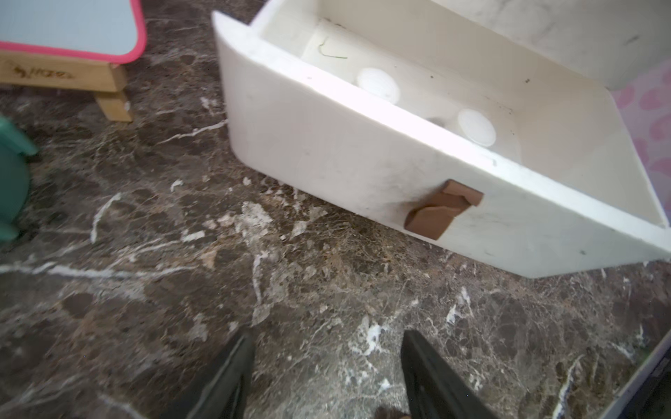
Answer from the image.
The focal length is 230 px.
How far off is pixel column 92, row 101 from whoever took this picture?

approximately 22.6 cm

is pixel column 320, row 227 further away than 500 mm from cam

no

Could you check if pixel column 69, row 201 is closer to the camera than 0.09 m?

no

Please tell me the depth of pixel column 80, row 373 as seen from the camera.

approximately 14.9 cm

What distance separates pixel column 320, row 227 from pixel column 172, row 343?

approximately 14.3 cm

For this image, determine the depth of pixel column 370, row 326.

approximately 20.9 cm

